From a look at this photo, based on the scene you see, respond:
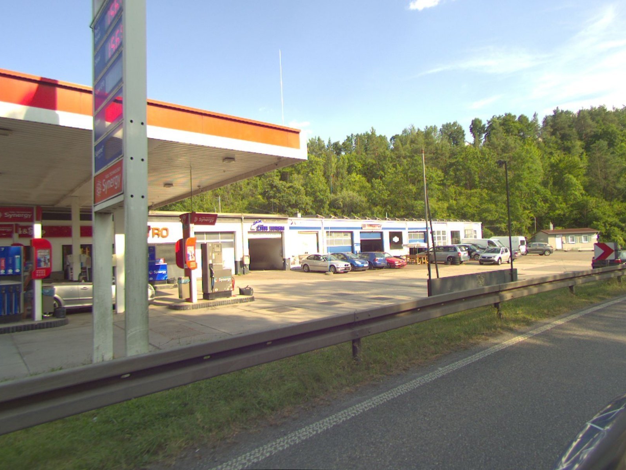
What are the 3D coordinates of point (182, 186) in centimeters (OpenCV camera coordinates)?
(-612, -220, 1784)

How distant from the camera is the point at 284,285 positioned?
20783 millimetres

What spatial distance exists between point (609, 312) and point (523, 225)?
83.0 m

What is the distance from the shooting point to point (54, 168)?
1269cm

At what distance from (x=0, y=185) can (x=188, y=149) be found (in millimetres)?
9585

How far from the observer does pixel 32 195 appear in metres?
17.6

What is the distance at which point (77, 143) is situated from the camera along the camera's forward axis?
10.1 m

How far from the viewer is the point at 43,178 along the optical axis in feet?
46.3

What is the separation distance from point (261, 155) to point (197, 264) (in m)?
4.21

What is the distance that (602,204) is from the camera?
261 feet

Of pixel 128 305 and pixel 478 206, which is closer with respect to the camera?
pixel 128 305

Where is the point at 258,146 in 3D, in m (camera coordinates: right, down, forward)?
(-1.68, -2.57, 11.64)

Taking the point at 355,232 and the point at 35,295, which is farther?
the point at 355,232

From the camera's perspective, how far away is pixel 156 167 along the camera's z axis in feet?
44.6

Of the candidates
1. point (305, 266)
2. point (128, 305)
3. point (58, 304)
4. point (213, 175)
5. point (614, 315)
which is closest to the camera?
point (614, 315)

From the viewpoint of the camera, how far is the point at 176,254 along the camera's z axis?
1355cm

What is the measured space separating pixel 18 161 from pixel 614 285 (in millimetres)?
18074

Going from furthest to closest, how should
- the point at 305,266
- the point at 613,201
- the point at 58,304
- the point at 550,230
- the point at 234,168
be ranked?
the point at 613,201
the point at 550,230
the point at 305,266
the point at 234,168
the point at 58,304

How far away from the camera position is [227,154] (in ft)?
40.7

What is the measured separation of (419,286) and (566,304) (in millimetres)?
10617

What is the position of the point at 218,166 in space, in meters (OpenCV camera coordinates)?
(-3.50, -2.44, 14.16)

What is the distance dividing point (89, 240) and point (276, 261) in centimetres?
1520

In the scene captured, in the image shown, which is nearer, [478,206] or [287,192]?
[287,192]
